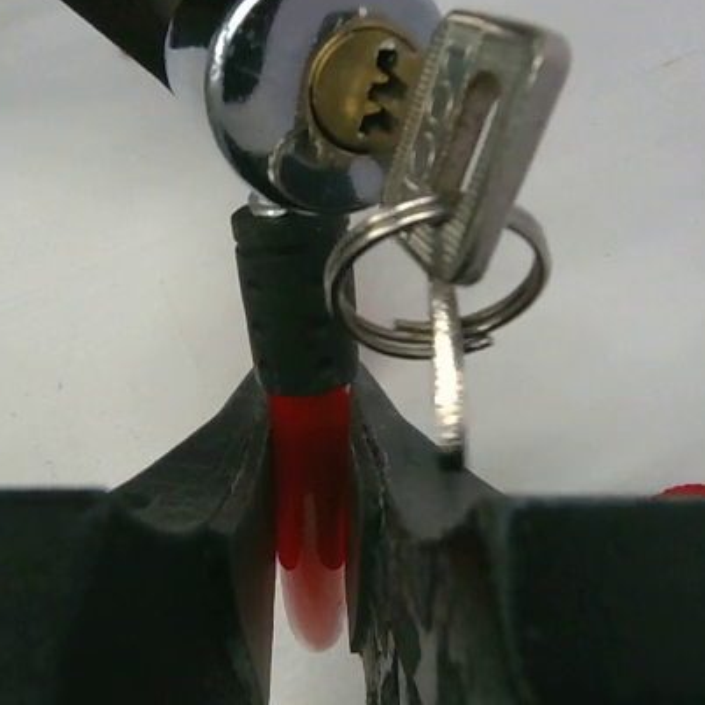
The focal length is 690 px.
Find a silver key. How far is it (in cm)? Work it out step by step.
Position in the image: (493, 72)
Edges: (416, 259), (513, 22)
Size in the image = sqrt((513 - 416)^2 + (259 - 22)^2) = 256 px
Physical size: about 2.6 cm
Distance = focal length * physical size / size in the image = 690 * 2.6 / 256 = 7.0 cm
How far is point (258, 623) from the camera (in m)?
0.086
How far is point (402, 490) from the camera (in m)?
0.079
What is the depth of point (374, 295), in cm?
32.0
